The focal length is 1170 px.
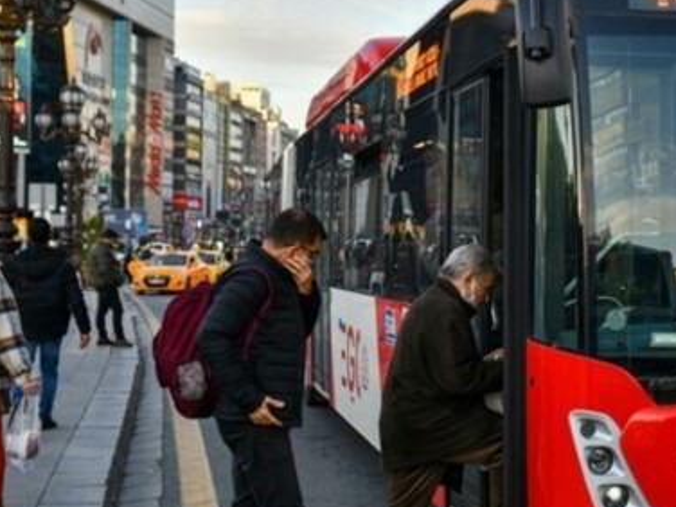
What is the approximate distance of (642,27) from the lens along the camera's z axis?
4.08 metres

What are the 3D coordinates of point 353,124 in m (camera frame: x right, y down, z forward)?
(0.11, -0.91, 8.31)

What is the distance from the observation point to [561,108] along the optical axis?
13.5ft

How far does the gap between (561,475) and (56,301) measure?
6.62 meters

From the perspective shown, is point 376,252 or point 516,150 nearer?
point 516,150

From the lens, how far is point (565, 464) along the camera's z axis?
13.1 feet

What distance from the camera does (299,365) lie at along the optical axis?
447 cm

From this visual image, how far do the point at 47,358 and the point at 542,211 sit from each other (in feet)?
21.5

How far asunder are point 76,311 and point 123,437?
4.91ft

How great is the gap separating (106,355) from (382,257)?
951cm

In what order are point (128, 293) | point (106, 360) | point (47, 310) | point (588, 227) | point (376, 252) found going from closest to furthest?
point (588, 227)
point (376, 252)
point (47, 310)
point (106, 360)
point (128, 293)

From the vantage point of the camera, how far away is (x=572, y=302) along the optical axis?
4.03 m

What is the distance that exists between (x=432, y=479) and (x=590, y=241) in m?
1.35

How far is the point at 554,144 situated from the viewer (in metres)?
4.13

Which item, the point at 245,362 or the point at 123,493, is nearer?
the point at 245,362

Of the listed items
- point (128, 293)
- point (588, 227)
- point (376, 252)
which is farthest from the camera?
point (128, 293)

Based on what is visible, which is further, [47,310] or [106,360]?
[106,360]

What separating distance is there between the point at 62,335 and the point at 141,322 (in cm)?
1475

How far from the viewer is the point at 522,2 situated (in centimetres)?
399

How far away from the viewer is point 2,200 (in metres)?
13.6

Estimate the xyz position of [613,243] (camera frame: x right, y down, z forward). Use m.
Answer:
(0.96, -0.04, 4.00)

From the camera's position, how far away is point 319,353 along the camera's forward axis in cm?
1056

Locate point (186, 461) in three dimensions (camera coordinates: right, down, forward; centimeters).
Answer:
(-114, 157, 897)
